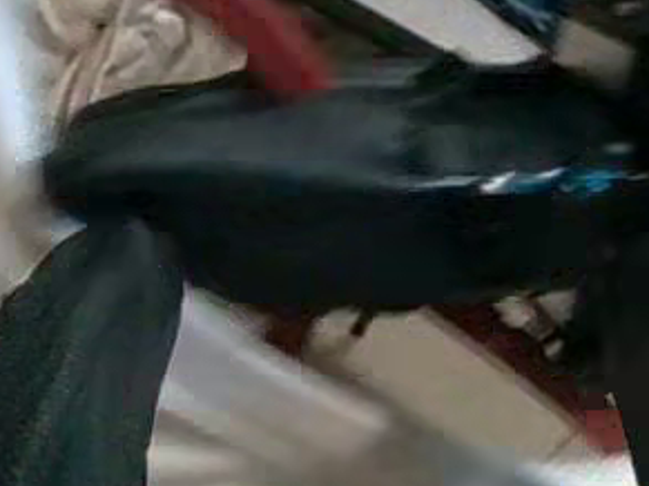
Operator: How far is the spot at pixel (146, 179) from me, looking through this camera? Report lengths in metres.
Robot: about 0.107 metres
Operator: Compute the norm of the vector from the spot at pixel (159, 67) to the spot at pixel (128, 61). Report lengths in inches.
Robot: about 0.9 inches
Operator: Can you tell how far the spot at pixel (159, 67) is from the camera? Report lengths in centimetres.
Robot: about 57.1 centimetres
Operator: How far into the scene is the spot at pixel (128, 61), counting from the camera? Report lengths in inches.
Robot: about 21.9 inches
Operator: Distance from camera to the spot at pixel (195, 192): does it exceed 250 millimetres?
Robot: nope
